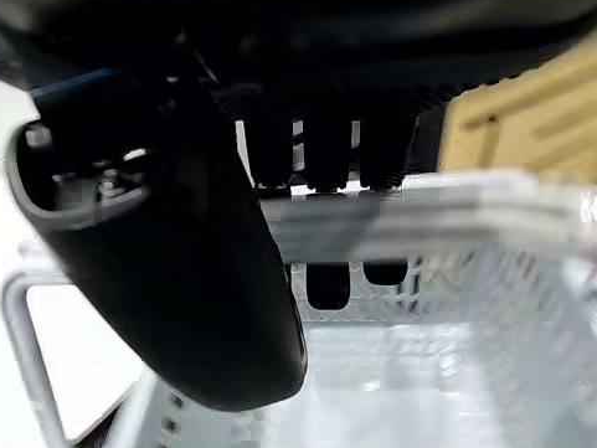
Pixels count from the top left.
Input: Give me the range from the camera to the surface at <255, 291>. Use m. A rough figure will do.
Output: roughly 0.07 m
Input: Give me the range from the camera to the surface at <468, 438>. Use m. A rough figure will do.
Output: roughly 0.31 m
Input: Give me the range from the camera to the surface at <217, 389>. Use m. A rough figure will do.
Output: roughly 0.08 m
Input: Give me the range from the camera to the surface at <165, 349>. Use m. A rough figure will do.
Output: roughly 0.07 m
